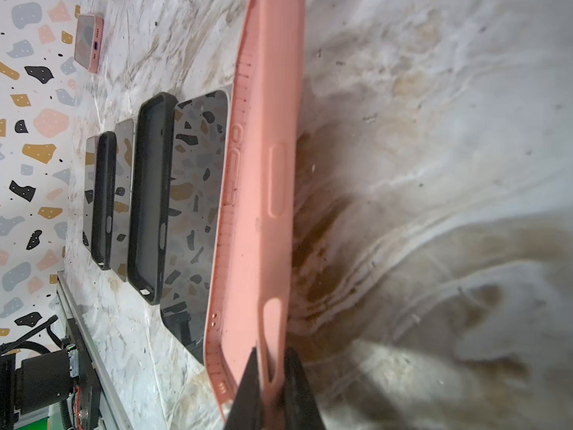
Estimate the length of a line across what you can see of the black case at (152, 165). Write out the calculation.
True span ≈ 15.5 cm
Edges: (142, 296), (158, 94)
Span in the image = √((158 − 142)² + (296 − 94)²) = 203 px
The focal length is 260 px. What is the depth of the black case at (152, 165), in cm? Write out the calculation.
Distance from the camera = focal length × true span ÷ span in the image = 260 × 15.5 ÷ 203 = 19.9 cm
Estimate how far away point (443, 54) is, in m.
0.078
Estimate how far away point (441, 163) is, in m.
0.078
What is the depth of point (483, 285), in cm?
7.0
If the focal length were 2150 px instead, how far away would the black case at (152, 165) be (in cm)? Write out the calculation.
Distance from the camera = focal length × true span ÷ span in the image = 2150 × 15.5 ÷ 203 = 164.2 cm
